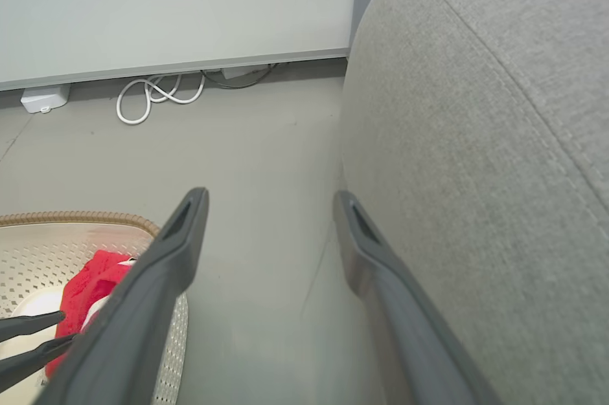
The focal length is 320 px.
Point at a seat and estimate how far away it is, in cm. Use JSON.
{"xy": [508, 147], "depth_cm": 13.0}
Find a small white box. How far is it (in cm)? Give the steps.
Location: (46, 98)
Opposite edges: (21, 102), (68, 96)
Apparent span = √((68 − 21)² + (102 − 96)²) = 47 px
Actual span ≈ 10.0 cm
Distance from the camera = focal length × actual span ÷ apparent span = 320 × 10.0 ÷ 47 = 68.1 cm
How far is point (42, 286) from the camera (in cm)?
41.5
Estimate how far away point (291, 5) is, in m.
0.568
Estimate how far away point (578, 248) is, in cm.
9.9
